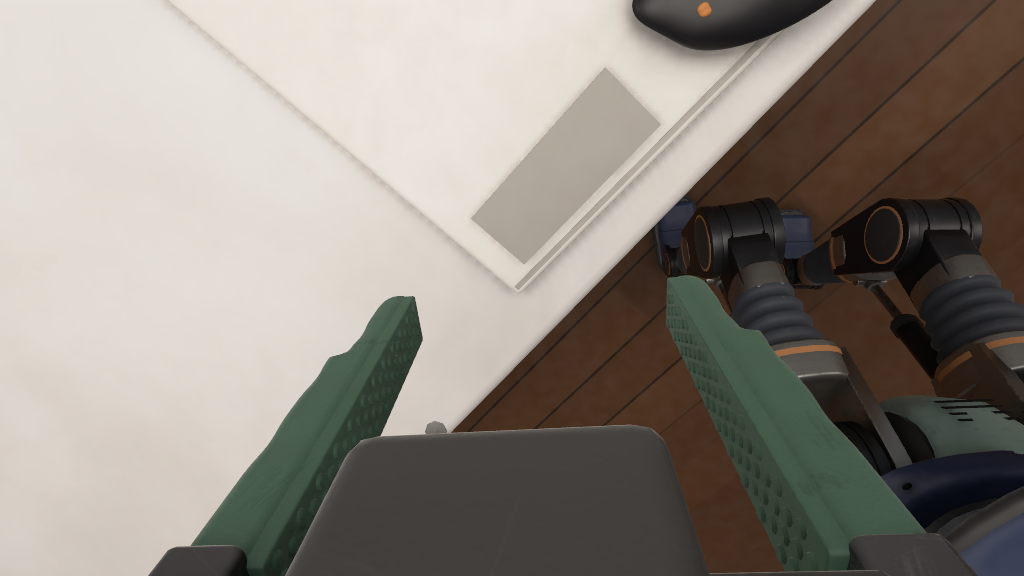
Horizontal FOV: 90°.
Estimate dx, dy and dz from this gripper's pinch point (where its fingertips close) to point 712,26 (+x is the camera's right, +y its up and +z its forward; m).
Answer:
(0.136, 0.196, 0.201)

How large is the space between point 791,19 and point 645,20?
0.335 feet

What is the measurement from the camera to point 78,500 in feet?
2.172

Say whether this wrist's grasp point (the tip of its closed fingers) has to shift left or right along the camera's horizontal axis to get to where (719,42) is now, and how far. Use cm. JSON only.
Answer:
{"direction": "right", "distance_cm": 14.4}

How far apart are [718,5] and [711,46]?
1.09 inches

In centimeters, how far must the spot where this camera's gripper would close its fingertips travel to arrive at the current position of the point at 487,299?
34.9

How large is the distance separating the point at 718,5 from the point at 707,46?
0.028 metres

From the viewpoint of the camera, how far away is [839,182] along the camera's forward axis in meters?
1.167

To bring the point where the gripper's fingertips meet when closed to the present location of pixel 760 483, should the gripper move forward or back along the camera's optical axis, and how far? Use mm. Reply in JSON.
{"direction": "back", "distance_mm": 75}

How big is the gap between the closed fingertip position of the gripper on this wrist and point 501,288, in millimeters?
342

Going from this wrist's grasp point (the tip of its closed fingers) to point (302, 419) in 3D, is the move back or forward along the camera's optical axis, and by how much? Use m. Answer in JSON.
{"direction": "back", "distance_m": 0.059}

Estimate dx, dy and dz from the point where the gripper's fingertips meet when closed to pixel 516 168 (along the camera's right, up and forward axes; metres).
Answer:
(-0.005, 0.112, 0.278)

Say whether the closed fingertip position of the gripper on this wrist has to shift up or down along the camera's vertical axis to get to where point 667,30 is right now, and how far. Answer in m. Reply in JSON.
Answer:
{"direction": "up", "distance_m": 0.198}

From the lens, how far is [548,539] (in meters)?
0.038

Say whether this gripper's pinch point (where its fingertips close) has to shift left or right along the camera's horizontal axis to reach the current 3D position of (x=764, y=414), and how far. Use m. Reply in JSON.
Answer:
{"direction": "right", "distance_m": 0.039}

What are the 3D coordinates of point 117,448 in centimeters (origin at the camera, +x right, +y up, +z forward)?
(-48.1, -19.6, 62.3)

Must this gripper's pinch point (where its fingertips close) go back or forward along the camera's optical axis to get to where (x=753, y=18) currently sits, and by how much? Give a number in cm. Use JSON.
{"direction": "forward", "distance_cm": 19.5}

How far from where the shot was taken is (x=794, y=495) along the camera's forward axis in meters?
0.079

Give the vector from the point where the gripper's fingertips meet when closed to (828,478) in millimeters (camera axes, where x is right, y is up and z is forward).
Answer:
(40, -23, -88)

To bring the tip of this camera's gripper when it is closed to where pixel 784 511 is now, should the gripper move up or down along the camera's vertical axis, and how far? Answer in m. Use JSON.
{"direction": "down", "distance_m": 0.029}
